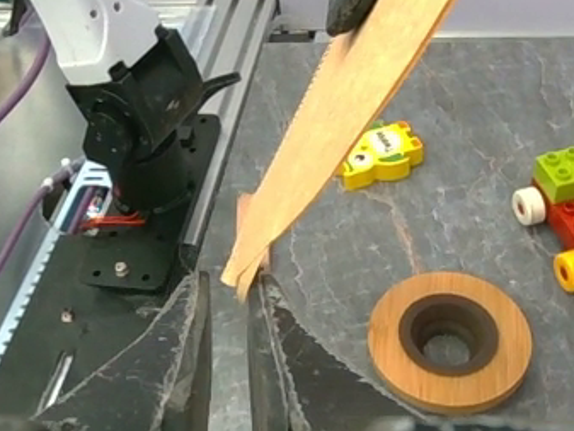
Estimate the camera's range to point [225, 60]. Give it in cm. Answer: 73.7 cm.
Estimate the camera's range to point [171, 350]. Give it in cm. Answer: 10.0 cm.
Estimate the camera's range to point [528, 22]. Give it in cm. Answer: 78.9 cm.
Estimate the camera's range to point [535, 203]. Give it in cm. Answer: 54.1 cm.
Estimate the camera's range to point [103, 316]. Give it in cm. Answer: 53.4 cm.
